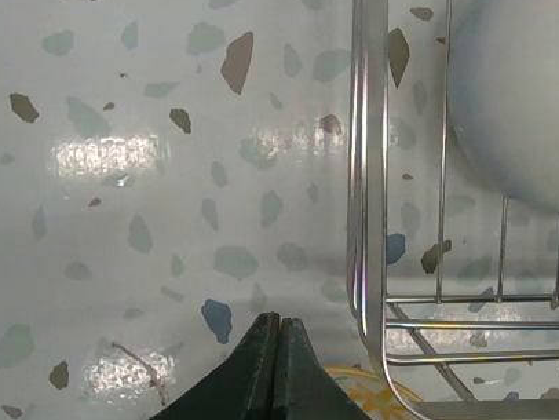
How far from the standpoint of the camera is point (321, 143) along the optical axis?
251 mm

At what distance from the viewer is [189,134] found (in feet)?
0.800

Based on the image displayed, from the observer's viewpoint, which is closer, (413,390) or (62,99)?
(62,99)

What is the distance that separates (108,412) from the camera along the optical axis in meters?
0.244

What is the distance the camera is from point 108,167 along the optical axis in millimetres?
240

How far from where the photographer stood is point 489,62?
20.1cm

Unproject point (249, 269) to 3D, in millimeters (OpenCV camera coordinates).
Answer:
(-13, 28, 249)

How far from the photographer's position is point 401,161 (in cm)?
25.5

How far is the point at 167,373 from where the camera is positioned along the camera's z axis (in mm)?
246

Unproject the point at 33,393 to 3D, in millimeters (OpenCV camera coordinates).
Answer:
(-109, 82, 240)

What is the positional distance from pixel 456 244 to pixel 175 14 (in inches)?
6.63

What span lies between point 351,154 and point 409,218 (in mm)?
42

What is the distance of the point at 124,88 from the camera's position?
240 millimetres

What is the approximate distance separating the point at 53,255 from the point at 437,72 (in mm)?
195

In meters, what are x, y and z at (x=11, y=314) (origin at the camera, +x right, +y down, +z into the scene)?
(-0.117, 0.046, 0.238)

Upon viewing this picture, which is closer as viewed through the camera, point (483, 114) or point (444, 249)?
point (483, 114)

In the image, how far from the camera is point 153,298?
0.802ft

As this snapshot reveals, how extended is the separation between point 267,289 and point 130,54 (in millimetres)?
121

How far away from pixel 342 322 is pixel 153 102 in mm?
133

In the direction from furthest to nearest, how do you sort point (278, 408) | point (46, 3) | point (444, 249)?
point (444, 249)
point (46, 3)
point (278, 408)

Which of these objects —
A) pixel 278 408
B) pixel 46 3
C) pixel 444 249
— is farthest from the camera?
pixel 444 249

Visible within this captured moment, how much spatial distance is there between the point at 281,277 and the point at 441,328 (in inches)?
3.25

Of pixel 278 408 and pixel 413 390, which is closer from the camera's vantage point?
pixel 278 408
